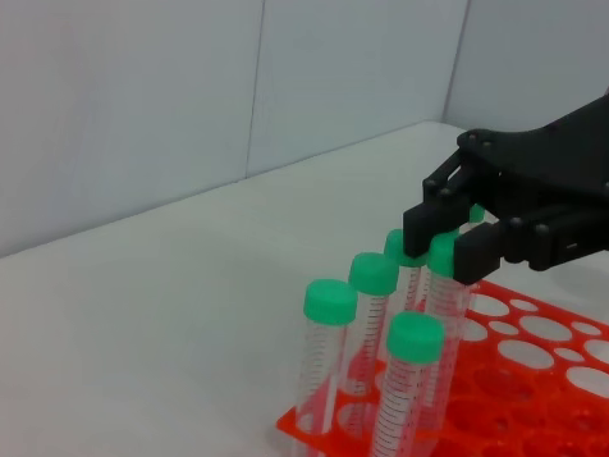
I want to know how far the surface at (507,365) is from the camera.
approximately 15.8 inches

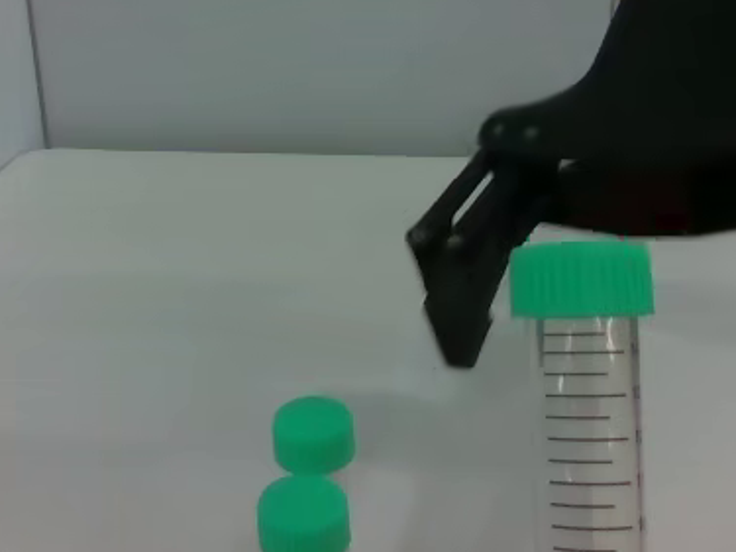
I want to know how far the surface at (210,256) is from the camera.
approximately 26.3 inches

